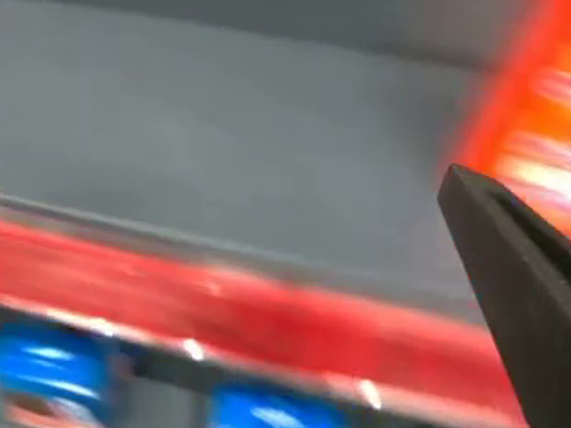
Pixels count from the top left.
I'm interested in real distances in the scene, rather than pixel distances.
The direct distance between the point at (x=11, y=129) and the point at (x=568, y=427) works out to 25.3 cm.
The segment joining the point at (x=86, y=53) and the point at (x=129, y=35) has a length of 2.7 cm.
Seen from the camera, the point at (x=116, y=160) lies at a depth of 27.0 cm.
